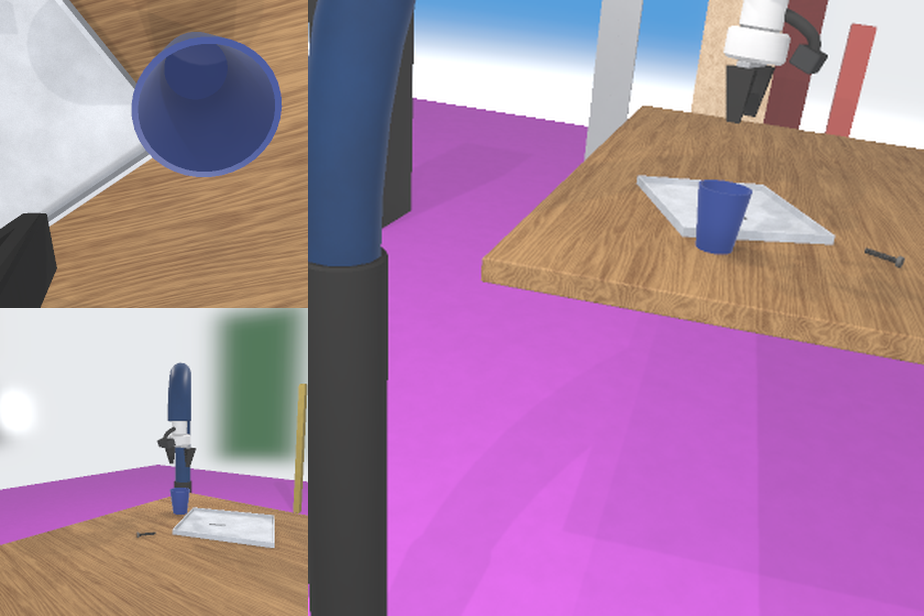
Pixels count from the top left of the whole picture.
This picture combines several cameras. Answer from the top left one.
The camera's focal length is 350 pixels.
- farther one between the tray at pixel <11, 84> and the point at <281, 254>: the point at <281, 254>
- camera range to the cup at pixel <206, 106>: 8.8 inches
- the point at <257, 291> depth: 12.5 inches
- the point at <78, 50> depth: 8.8 inches
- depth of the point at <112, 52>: 8.9 inches
